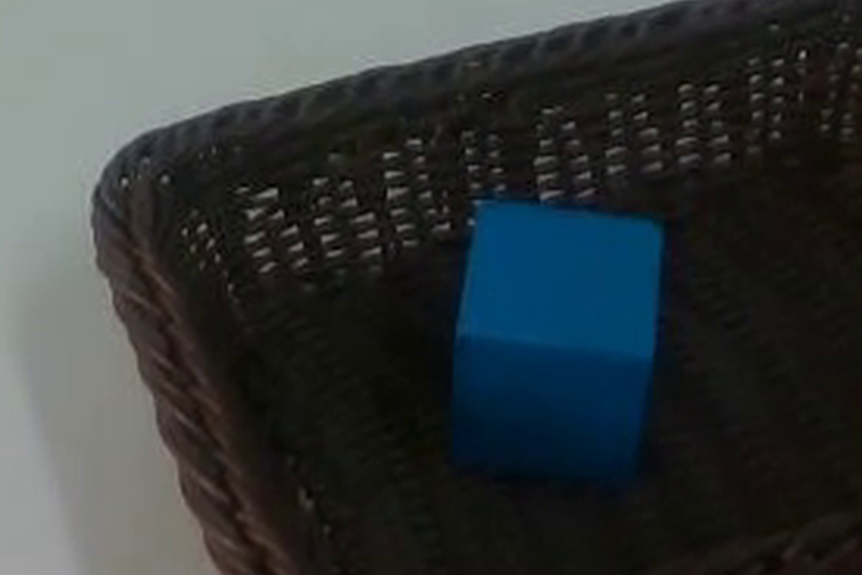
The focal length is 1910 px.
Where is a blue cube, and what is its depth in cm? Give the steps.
Location: (557, 339)
Opposite edges: (537, 477), (573, 208)
Size in the image = √((573 − 537)² + (477 − 208)²) = 271 px
Physical size ≈ 7.1 cm
Distance from the camera = focal length × physical size ÷ size in the image = 1910 × 7.1 ÷ 271 = 50.0 cm
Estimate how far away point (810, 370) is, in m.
0.534
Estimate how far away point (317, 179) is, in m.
0.542
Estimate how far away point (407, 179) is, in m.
0.550
